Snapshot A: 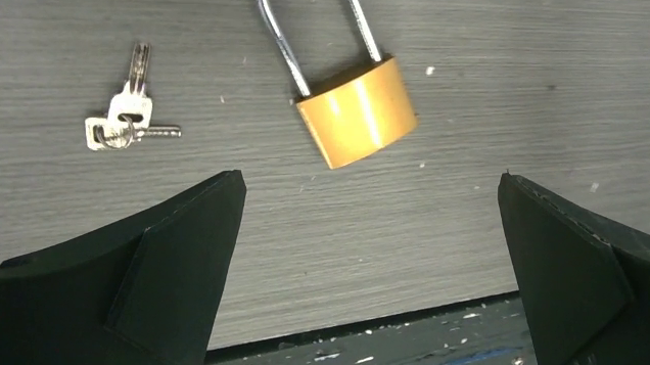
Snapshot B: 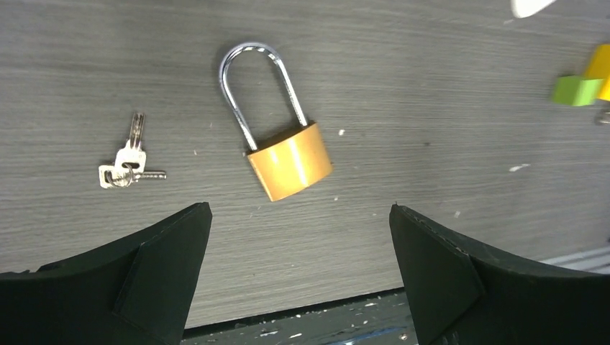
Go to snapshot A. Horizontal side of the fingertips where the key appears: left
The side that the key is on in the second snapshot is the left.
